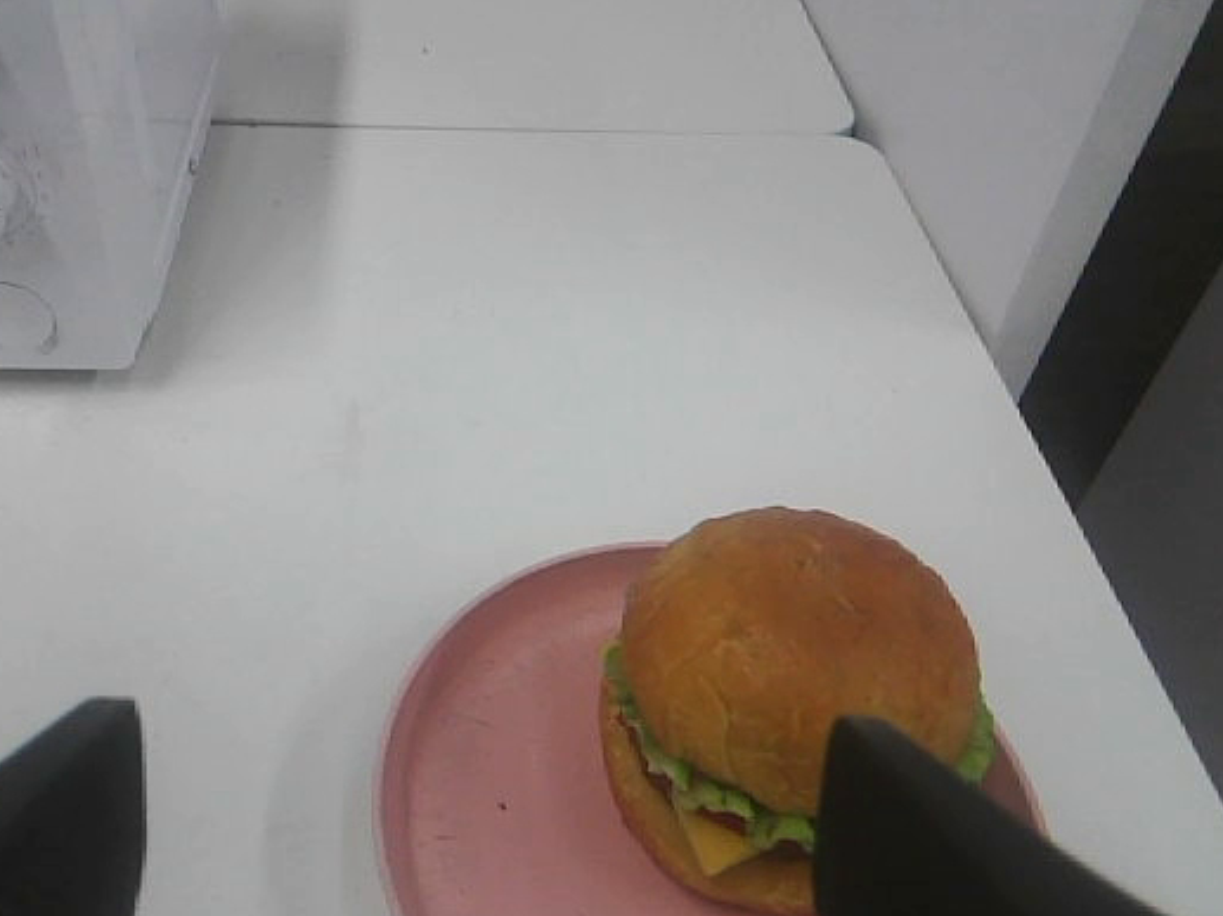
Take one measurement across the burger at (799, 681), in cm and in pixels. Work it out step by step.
Real span ≈ 12.0 cm
Edge pixels: (622, 821), (936, 573)
Span in the image = √((936 - 622)² + (821 - 573)²) = 400 px
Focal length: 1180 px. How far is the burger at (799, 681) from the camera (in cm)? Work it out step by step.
Depth = focal length · real span / span in the image = 1180 · 12.0 / 400 = 35.4 cm
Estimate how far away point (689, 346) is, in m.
0.56
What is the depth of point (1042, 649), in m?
0.45
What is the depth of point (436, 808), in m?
0.38
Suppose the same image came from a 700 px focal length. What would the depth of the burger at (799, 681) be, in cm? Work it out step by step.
Depth = focal length · real span / span in the image = 700 · 12.0 / 400 = 21.0 cm
